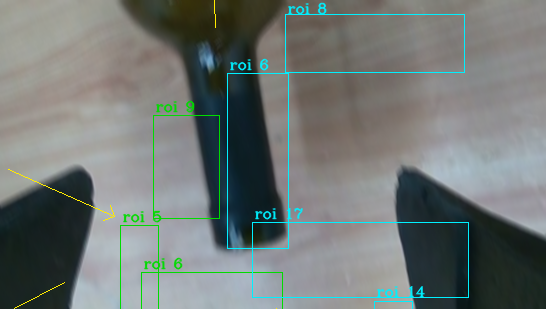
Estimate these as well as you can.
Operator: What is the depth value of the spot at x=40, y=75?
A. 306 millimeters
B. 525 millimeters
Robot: A.
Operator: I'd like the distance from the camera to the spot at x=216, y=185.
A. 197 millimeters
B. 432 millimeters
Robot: A.
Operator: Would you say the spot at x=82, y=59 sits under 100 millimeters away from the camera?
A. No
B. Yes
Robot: A.
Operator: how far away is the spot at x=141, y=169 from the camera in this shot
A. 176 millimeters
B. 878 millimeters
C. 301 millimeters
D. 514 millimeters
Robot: C.
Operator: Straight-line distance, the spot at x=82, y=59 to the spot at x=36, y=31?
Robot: 35 millimeters
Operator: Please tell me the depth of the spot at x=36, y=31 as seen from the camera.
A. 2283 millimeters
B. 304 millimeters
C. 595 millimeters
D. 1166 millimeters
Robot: B.
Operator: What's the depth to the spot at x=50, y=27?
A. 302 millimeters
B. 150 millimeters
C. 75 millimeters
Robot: A.
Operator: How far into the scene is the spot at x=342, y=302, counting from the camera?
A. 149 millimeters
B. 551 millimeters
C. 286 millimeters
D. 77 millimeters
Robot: C.
